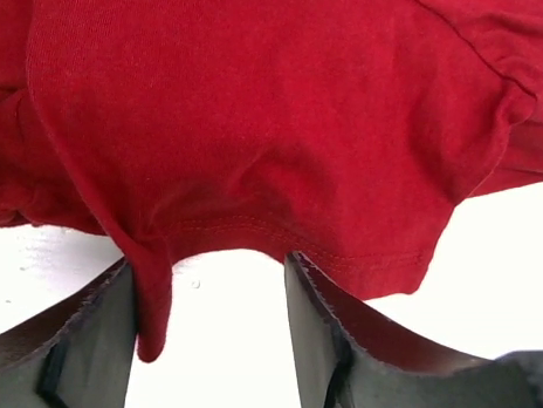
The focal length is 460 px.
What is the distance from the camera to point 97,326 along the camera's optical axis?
0.299ft

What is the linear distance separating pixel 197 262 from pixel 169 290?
0.021 meters

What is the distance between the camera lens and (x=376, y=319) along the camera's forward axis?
3.67 inches

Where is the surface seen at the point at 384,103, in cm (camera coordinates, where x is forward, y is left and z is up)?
(18.9, -4.6, 4.1)

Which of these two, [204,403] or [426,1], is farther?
[204,403]

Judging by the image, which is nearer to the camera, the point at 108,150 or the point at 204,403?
the point at 108,150

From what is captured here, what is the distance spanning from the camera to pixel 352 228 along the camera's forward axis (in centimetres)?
19.0

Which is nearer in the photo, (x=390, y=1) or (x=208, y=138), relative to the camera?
(x=208, y=138)

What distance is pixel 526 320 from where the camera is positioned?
0.912ft

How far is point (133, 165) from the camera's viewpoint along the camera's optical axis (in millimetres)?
154

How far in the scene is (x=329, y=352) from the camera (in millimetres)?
81

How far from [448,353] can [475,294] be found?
0.206 meters

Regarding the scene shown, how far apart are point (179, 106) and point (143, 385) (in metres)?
0.123

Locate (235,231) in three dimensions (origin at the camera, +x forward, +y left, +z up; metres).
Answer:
(0.187, 0.015, -0.011)

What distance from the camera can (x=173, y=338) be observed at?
0.199m

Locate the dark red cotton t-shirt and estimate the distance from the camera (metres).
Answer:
(245, 73), 0.161 metres

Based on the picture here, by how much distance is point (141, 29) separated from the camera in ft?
0.483

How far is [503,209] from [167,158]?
7.48 inches
